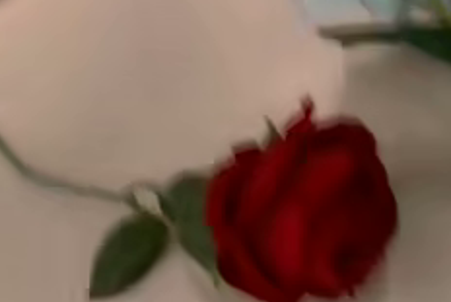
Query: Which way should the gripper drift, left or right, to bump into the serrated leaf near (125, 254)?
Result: left
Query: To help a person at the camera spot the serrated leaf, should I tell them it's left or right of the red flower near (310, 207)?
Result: left
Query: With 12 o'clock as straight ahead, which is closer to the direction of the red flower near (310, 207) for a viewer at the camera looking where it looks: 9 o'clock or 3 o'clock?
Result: 3 o'clock
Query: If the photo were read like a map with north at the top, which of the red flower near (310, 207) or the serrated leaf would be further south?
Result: the serrated leaf
